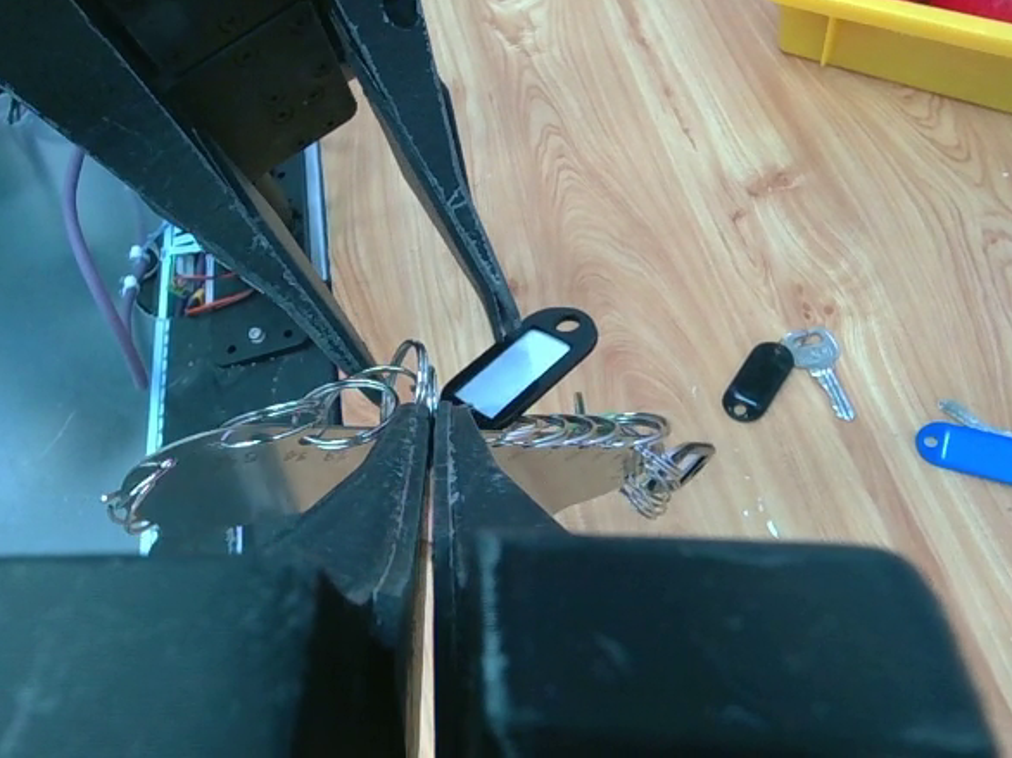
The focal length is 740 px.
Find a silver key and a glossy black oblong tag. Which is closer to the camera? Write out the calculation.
Silver key: pixel (812, 342), depth ≈ 38.9 cm
Glossy black oblong tag: pixel (527, 361), depth ≈ 18.6 cm
Depths: 18.6 < 38.9
Closer to the camera: glossy black oblong tag
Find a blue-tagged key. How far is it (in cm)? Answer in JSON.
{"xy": [985, 454], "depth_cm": 33.7}
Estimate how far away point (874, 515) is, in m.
0.343
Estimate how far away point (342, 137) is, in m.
0.569
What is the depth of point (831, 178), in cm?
43.4
